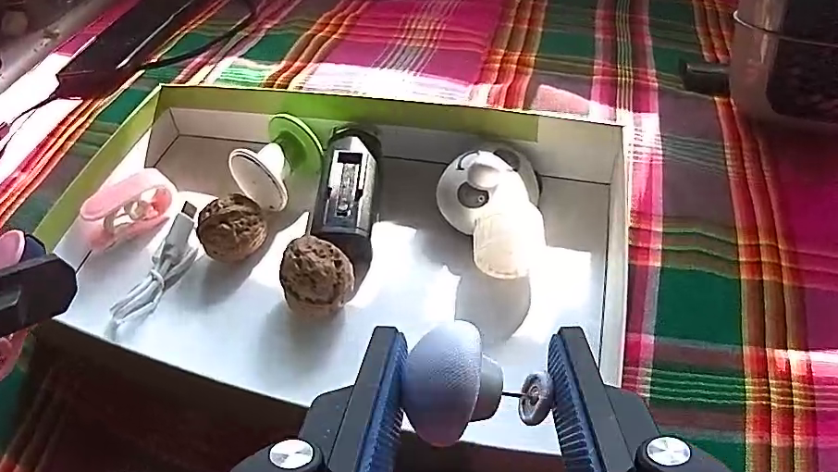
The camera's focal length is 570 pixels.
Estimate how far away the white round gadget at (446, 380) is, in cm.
11.1
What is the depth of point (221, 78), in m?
0.336
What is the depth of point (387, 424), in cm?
9.2
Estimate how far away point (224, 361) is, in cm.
19.7
